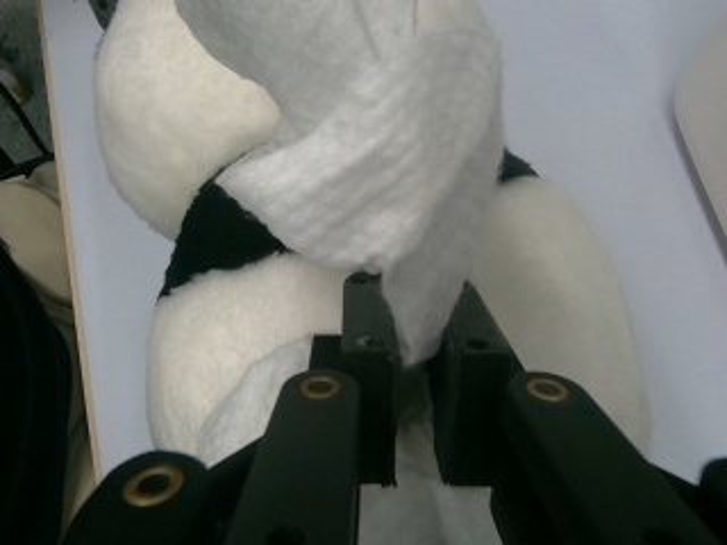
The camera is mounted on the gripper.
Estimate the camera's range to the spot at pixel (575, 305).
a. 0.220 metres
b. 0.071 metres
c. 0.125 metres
c
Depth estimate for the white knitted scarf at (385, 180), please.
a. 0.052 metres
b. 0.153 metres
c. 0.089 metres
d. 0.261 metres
c
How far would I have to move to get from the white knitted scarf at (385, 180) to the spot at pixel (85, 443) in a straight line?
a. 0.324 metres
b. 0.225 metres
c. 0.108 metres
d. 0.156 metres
a
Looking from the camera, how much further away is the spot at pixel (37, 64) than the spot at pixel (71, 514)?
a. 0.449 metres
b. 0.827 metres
b
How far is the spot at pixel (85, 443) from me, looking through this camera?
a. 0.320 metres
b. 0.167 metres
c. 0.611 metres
a
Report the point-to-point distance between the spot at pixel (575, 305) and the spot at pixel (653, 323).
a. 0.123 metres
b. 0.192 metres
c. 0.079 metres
a
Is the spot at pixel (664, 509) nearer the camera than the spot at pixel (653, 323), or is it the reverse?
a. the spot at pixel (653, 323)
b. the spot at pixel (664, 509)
b
